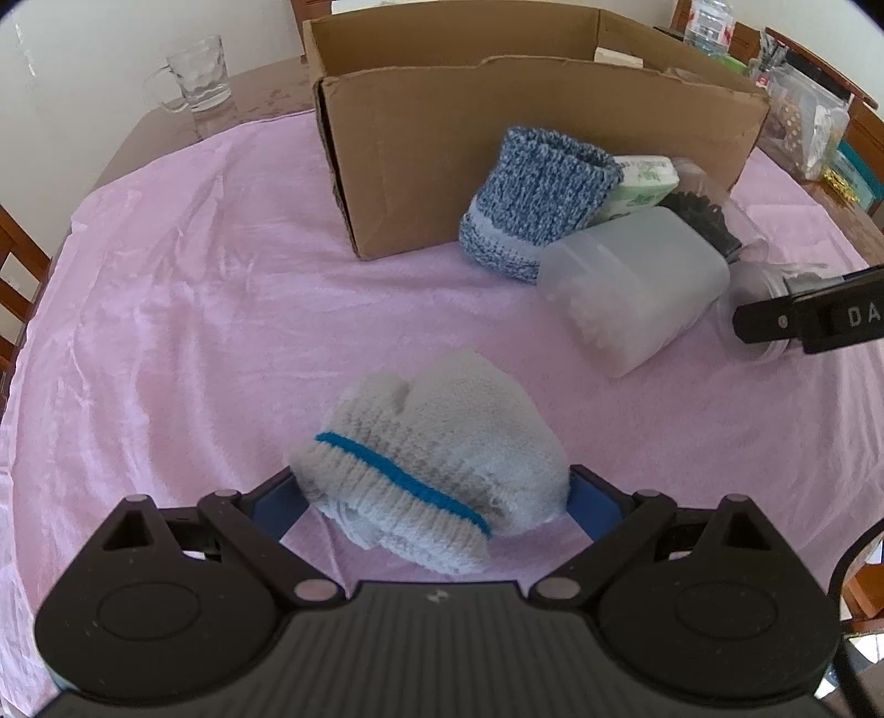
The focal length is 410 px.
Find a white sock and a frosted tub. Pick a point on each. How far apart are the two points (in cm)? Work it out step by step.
White sock: at (437, 464), depth ≈ 12.0 cm
Frosted tub: at (636, 288), depth ≈ 15.4 cm
Difference across the image ≈ 10.3 cm
Depth difference = 15.4 − 12.0 = 3.4 cm
Distance = √(difference across the image² + depth difference²) = √(10.3² + 3.4²) = 10.8 cm
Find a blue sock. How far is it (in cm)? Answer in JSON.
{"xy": [531, 205], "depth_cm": 16.5}
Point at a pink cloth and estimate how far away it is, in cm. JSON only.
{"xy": [194, 310], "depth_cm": 20.7}
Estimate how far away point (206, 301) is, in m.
0.21
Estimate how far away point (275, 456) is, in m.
0.16
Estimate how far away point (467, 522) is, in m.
0.12
